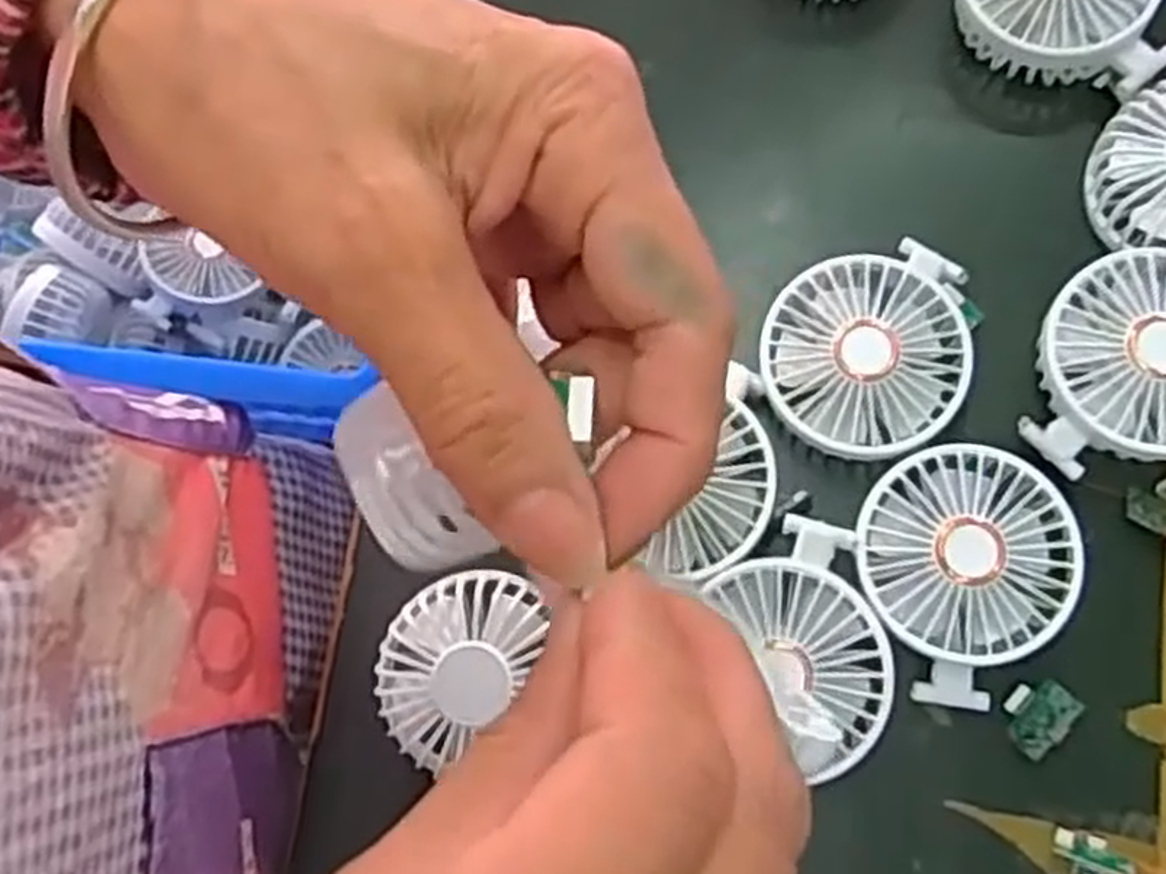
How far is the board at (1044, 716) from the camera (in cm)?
46.5
